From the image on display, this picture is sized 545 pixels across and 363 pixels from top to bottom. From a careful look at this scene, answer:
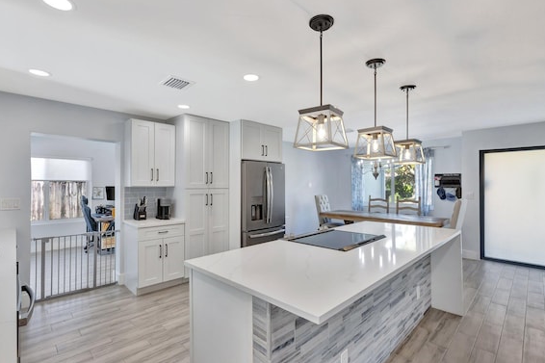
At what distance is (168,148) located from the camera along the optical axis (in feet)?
12.9

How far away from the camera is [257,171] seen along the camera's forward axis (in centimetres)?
421

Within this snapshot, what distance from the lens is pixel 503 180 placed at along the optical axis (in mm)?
4769

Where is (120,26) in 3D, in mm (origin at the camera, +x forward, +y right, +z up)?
(1702, -920, 937)

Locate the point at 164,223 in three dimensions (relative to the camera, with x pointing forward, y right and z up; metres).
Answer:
(3.58, -1.39, -0.54)

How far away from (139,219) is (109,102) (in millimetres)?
1491

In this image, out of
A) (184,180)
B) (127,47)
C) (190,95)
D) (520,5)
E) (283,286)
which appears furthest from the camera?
(184,180)

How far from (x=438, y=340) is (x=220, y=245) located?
285 centimetres

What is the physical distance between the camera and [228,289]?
1.49 meters

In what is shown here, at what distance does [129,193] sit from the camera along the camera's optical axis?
382 centimetres

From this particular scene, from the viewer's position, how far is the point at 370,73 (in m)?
2.47

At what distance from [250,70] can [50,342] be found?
2866mm

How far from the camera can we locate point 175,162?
3.97 m

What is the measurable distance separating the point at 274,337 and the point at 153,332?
68.7 inches

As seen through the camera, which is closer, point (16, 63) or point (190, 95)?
point (16, 63)

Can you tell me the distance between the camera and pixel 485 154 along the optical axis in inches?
194

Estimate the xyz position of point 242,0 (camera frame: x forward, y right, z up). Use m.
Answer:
(1.49, -0.16, 0.95)

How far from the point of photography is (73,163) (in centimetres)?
606

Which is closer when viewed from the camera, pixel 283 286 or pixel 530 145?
pixel 283 286

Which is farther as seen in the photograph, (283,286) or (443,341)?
(443,341)

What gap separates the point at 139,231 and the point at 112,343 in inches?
51.9

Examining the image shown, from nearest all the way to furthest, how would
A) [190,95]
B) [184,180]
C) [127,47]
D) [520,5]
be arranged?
1. [520,5]
2. [127,47]
3. [190,95]
4. [184,180]

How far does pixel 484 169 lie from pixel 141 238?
5.52 m
